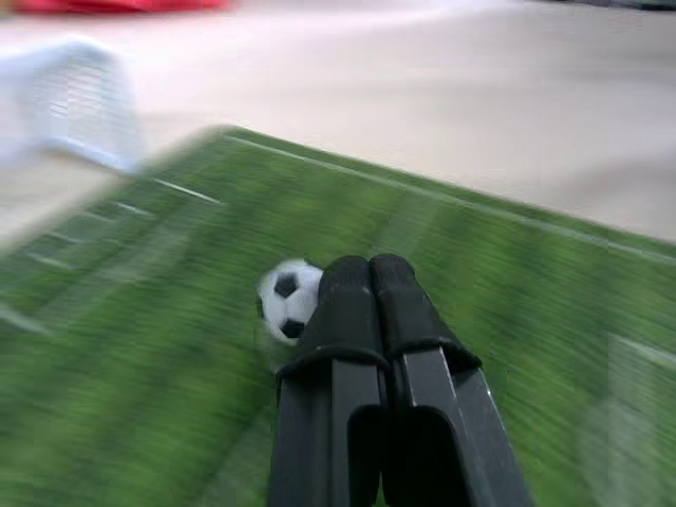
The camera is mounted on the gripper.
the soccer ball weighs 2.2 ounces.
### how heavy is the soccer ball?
the soccer ball weighs 2.2 ounces.

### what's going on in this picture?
a black gripper is held over a green toy field mat with a small ball by its fingertips and a white goal off to the left, all a bit blurry.

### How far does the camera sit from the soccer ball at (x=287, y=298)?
10.6 cm.

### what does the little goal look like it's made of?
white plastic, by the look of it

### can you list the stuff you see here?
there's a black and white soccer ball, a white toy goal, a green striped field mat, a black gripper, a pale surface and something red at the top edge.

